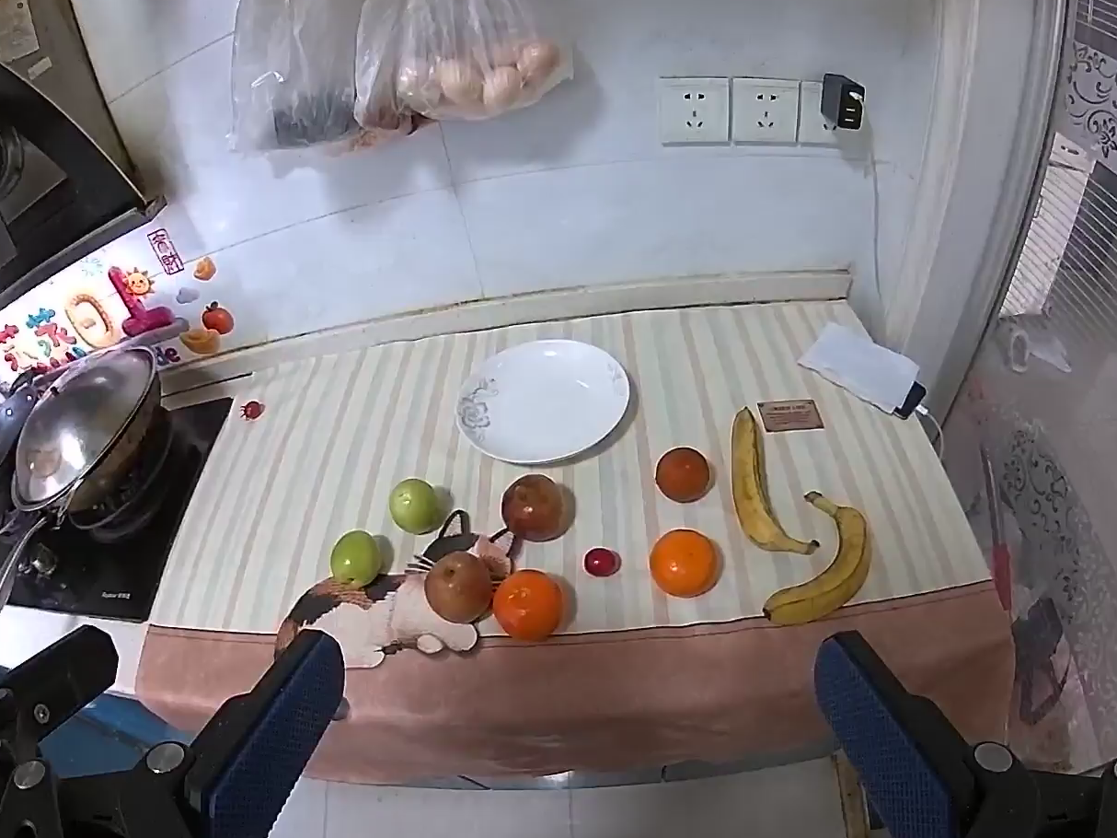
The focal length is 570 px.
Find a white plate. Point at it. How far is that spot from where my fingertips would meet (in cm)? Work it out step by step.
Where the fingertips would meet: at (582, 628), depth ≈ 12.9 cm
White plate: at (544, 401), depth ≈ 70.3 cm
Ahead = object depth - fingertip depth = 70.3 - 12.9 = 57.4 cm
Right of the fingertips ≈ -4.2 cm
Down from the fingertips ≈ -12.3 cm
Total distance = √(ahead² + right² + down²) = √(57.4² + (-4.2)² + (-12.3)²) = 58.9 cm
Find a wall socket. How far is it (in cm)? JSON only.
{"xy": [692, 106], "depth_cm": 57.3}
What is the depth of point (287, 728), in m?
0.087
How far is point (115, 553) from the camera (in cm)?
63.2
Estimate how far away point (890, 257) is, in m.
0.681
